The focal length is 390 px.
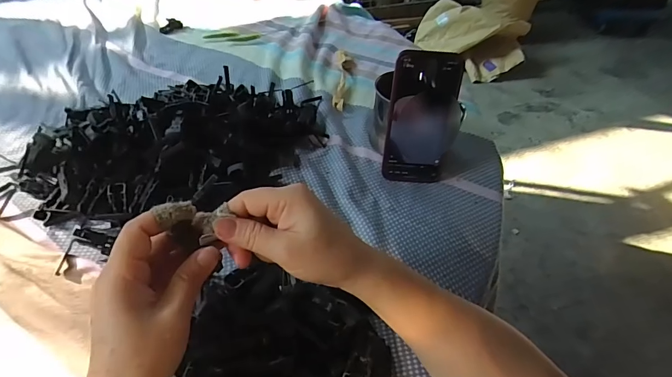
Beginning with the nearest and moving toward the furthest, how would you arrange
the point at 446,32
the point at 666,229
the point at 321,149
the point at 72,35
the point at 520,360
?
the point at 520,360, the point at 321,149, the point at 72,35, the point at 666,229, the point at 446,32

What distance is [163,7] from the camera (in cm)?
89.2

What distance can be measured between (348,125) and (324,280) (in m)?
0.360

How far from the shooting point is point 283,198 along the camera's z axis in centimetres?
26.7

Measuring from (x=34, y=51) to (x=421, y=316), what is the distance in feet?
2.746

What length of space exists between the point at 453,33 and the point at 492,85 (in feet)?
1.446

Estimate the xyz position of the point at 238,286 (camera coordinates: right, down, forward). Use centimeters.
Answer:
(-8.8, 8.8, 34.8)

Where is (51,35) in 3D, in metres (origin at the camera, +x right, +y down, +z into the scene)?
(-0.563, -0.304, 0.768)

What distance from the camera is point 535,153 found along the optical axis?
83.47 inches

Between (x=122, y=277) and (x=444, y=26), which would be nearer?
(x=122, y=277)

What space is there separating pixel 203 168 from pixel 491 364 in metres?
0.354

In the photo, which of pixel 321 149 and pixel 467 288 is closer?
pixel 467 288

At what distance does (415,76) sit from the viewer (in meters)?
0.448

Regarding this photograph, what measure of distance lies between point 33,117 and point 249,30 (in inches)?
16.99

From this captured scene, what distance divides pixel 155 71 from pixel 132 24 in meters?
0.221

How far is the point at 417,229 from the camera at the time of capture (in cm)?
44.7

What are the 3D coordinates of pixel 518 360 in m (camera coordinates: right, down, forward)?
(0.144, 0.136, 0.307)

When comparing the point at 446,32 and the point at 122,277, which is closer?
the point at 122,277

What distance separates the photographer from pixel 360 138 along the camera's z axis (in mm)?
564

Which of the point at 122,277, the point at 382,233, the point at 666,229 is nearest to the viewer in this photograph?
the point at 122,277

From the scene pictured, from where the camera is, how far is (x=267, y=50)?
0.757 m

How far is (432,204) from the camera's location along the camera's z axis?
1.570 ft

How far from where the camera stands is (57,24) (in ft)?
2.644
